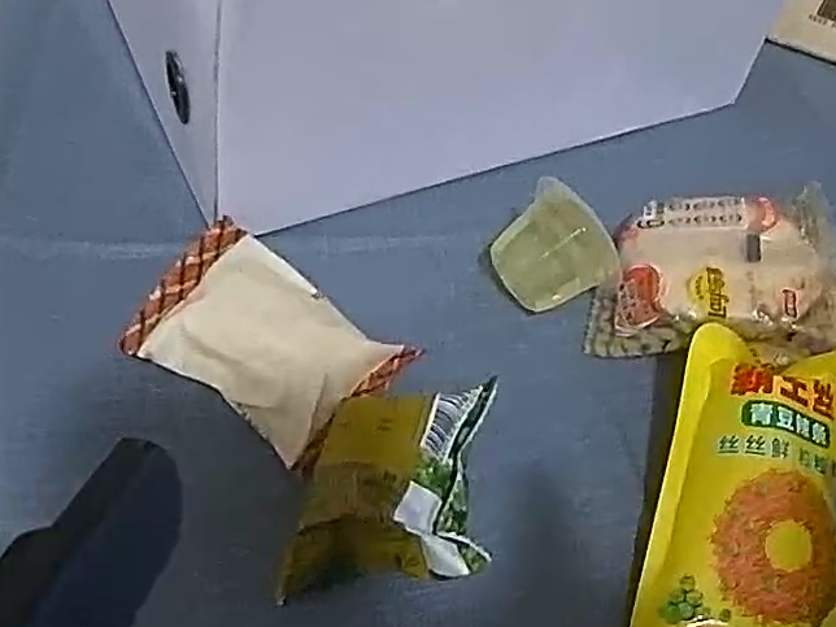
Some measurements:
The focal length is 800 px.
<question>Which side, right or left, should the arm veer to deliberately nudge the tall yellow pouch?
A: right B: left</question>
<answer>A: right</answer>
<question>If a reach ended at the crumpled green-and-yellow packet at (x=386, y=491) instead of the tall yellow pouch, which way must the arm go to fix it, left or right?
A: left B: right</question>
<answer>B: right</answer>
